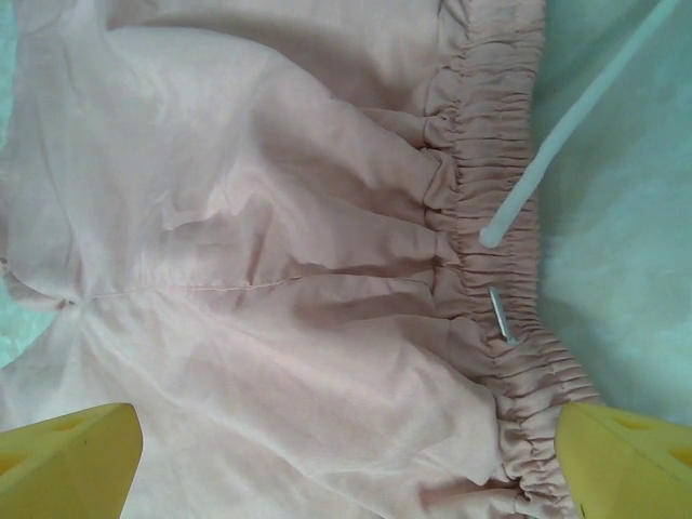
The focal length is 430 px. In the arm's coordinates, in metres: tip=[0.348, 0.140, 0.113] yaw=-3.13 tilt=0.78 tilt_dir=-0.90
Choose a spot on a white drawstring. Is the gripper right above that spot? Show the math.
White drawstring: pixel (574, 115)
Where the gripper would land: (451, 384)
Gap right in the picture ≈ 0.046 m
Gap up in the picture ≈ 0.103 m
Picture right, in the arm's axes = (cos(yaw), sin(yaw)) = (cos(-3.13), sin(-3.13)) = (-1.000, -0.012)
Picture up, in the arm's axes = (-sin(yaw), cos(yaw)) = (0.012, -1.000)
Move = gap right × picture right + gap up × picture up = 0.046 × (-1.000, -0.012) + 0.103 × (0.012, -1.000) = (-0.045, -0.104) m
New position = tip + move = (0.348, 0.140) + (-0.045, -0.104) = (0.303, 0.036) m
Length of the move = √((-0.045)² + (-0.104)²) = 0.113 m
Lined up (within 0.02 m)? 0.113 ≥ 0.02, so no
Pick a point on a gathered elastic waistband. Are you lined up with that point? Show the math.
Gathered elastic waistband: pixel (508, 248)
Where the gripper would land: (451, 384)
Gap right in the picture ≈ 0.019 m
Gap up in the picture ≈ 0.052 m
Picture right, in the arm's axes = (cos(yaw), sin(yaw)) = (cos(-3.13), sin(-3.13)) = (-1.000, -0.012)
Picture up, in the arm's axes = (-sin(yaw), cos(yaw)) = (0.012, -1.000)
Move = gap right × picture right + gap up × picture up = 0.019 × (-1.000, -0.012) + 0.052 × (0.012, -1.000) = (-0.018, -0.052) m
New position = tip + move = (0.348, 0.140) + (-0.018, -0.052) = (0.330, 0.088) m
Length of the move = √((-0.018)² + (-0.052)²) = 0.055 m
Lined up (within 0.02 m)? 0.055 ≥ 0.02, so no
